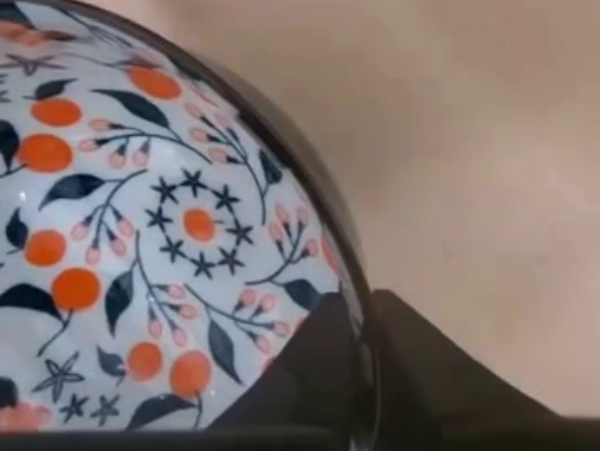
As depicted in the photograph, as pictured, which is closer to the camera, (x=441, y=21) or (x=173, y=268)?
(x=441, y=21)

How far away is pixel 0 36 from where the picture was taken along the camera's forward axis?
0.112 meters

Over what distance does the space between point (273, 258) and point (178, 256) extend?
2.7 centimetres

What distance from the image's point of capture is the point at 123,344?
0.482ft

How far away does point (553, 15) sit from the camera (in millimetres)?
117

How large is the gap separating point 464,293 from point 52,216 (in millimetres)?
112

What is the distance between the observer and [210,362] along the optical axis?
14.9 centimetres

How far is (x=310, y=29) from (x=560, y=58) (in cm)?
5.7

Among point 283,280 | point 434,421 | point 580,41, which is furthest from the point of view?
point 283,280

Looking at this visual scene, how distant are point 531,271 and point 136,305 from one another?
0.350ft

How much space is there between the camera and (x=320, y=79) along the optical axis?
134 millimetres

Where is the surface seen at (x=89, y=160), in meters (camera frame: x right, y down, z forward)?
(-0.052, -0.016, 0.136)

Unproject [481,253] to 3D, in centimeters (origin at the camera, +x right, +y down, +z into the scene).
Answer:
(4.8, 0.7, 14.5)

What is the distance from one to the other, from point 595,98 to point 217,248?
9.8cm

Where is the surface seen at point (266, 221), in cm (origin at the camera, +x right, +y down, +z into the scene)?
(-0.8, -0.1, 13.7)

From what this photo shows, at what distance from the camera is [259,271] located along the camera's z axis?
142 millimetres

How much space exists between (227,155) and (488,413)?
90 millimetres

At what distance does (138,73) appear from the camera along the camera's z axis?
4.81 inches

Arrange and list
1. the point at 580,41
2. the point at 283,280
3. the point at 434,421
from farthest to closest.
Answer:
the point at 283,280 > the point at 580,41 > the point at 434,421

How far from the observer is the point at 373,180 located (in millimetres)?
142

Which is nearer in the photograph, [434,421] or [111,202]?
[434,421]

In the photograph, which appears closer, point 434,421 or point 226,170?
point 434,421

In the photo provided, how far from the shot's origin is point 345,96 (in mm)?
134
